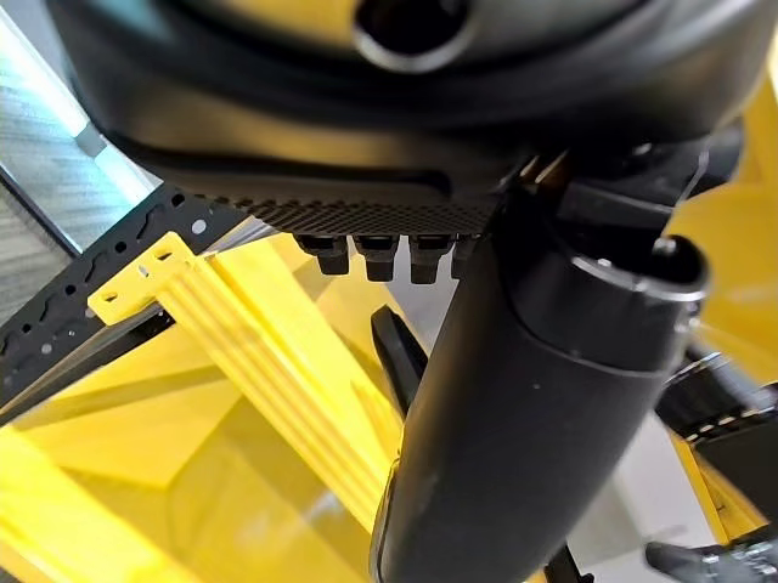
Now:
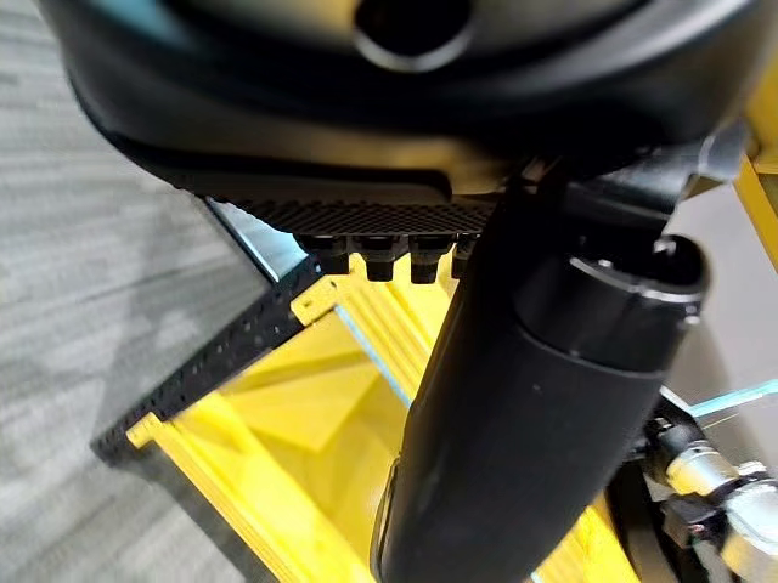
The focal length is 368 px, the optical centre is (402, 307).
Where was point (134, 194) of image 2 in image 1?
out of view
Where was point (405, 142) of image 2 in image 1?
on the gripper
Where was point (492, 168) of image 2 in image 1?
on the gripper
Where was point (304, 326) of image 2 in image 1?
[117, 330]
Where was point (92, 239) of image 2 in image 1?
out of view
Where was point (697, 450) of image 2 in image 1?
hidden
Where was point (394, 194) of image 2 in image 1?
on the gripper
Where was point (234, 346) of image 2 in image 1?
[21, 363]
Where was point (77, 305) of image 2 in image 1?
out of view
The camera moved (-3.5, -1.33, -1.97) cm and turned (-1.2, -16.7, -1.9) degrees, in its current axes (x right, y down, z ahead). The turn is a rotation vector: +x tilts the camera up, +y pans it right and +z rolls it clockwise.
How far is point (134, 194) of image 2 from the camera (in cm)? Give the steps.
In image 1: out of view, so can't triangulate
Estimated depth ~ 89.1 cm
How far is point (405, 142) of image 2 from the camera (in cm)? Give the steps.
In image 1: it moves with the camera, so can't triangulate
Estimated depth ~ 5.0 cm
